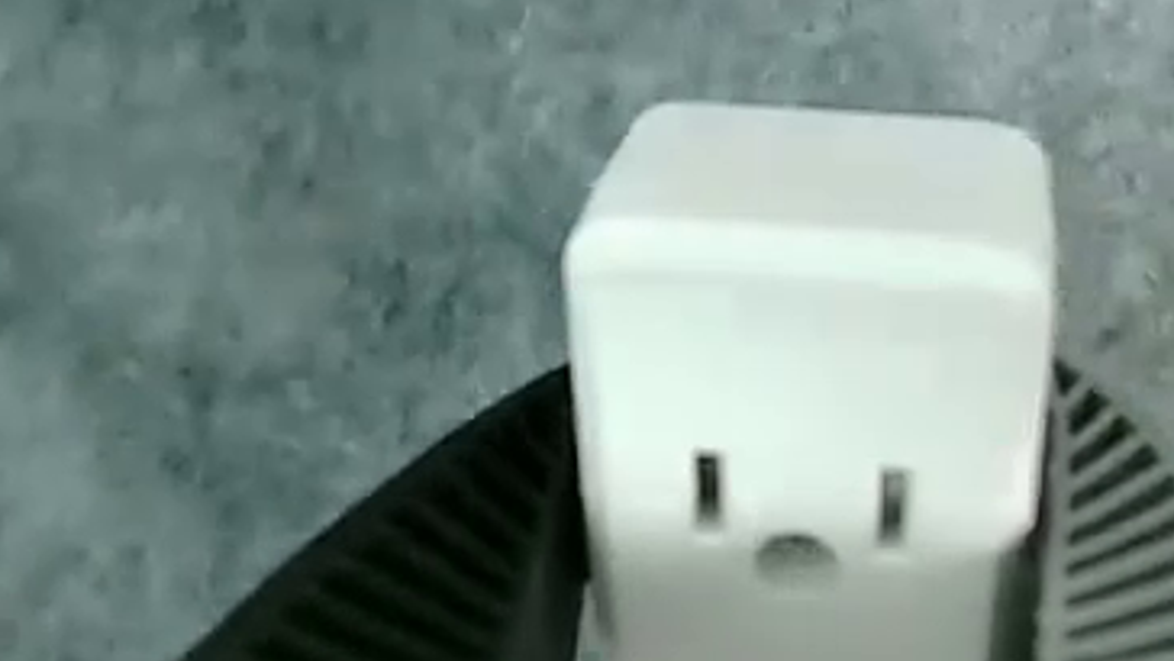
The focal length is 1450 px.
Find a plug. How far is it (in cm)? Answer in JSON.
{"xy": [807, 291], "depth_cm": 9.5}
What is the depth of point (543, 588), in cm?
10.4
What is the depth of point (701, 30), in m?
0.137
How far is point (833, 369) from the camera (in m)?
0.098
